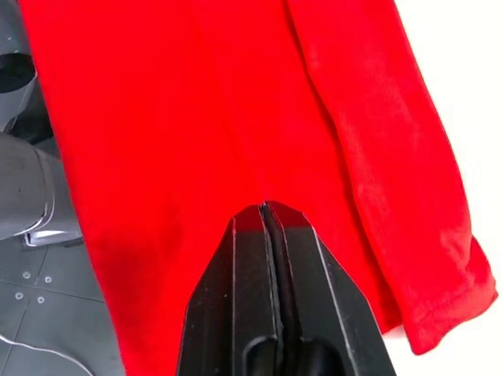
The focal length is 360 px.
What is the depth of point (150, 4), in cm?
17.7
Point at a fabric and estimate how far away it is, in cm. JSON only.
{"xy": [215, 85], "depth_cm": 17.2}
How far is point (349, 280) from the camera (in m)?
0.07
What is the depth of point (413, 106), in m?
0.19
